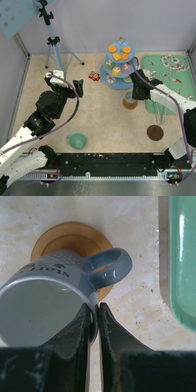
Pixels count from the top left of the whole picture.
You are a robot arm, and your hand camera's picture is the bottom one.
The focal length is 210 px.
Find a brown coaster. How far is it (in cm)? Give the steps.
Location: (70, 240)
Opposite edges: (36, 242), (106, 237)
Size in the image = √((106 - 36)² + (242 - 237)²) = 70 px
Actual size ≈ 7.1 cm
Distance from the camera = focal length × actual size / size in the image = 210 × 7.1 / 70 = 21.3 cm
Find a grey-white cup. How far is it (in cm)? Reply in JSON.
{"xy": [41, 305], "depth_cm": 15.9}
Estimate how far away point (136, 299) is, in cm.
23.0
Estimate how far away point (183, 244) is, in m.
0.207
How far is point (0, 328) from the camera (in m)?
0.135
